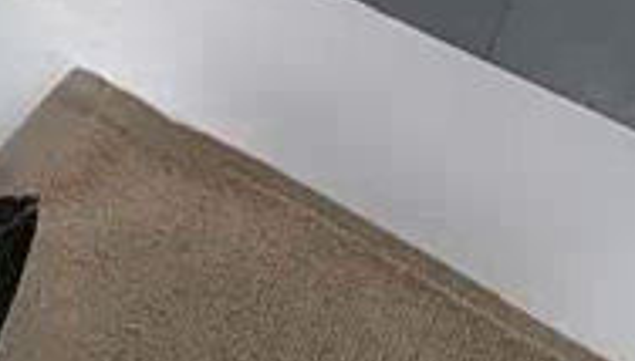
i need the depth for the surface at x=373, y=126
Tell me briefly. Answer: From the lens, the surface at x=373, y=126 is about 28.9 cm away.
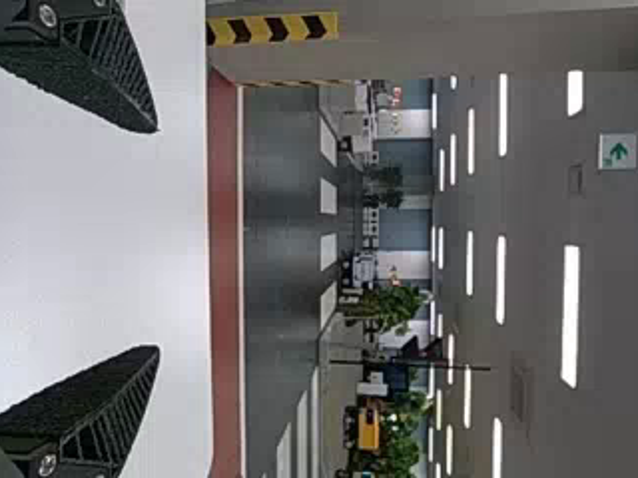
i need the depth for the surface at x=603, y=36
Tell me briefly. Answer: From the lens, the surface at x=603, y=36 is about 212.6 cm away.
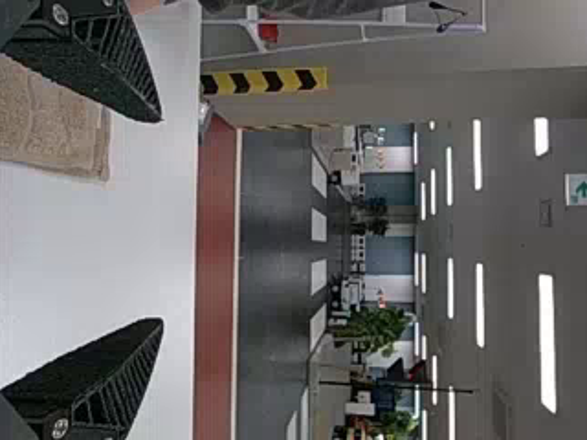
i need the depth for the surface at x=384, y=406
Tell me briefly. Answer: From the lens, the surface at x=384, y=406 is about 935.0 cm away.
